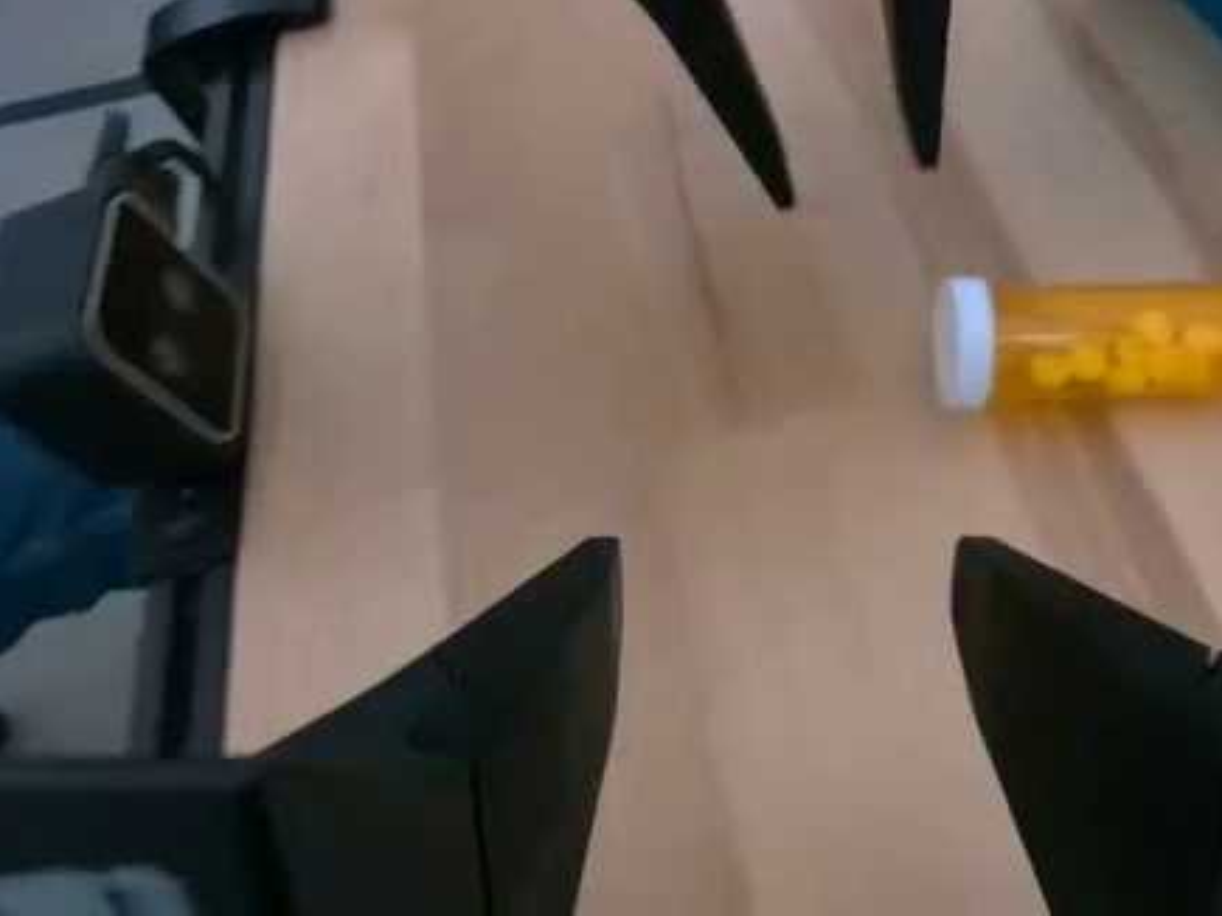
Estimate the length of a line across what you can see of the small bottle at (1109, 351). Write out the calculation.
Physical size ~ 2.2 cm
Edge pixels: (1109, 288), (1109, 397)
Size in the image = 397 - 288 = 109 px
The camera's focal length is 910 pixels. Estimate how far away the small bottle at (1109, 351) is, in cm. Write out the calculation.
Distance = focal length * physical size / size in the image = 910 * 2.2 / 109 = 18.4 cm
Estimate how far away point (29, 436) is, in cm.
17.3
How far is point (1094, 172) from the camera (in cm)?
22.0
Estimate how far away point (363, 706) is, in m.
0.065
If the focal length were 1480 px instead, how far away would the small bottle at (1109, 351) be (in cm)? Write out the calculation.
Distance = focal length * physical size / size in the image = 1480 * 2.2 / 109 = 29.9 cm
